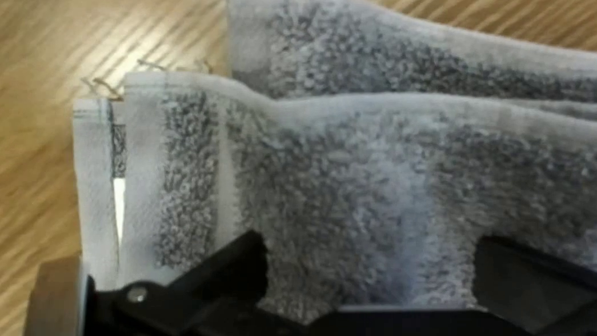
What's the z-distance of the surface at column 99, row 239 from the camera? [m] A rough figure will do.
0.15 m
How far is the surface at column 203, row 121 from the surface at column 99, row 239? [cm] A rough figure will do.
6 cm
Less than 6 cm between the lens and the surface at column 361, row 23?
no
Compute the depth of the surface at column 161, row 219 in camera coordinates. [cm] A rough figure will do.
15 cm
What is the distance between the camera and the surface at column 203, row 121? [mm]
139 mm
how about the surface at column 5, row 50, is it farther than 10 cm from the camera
yes
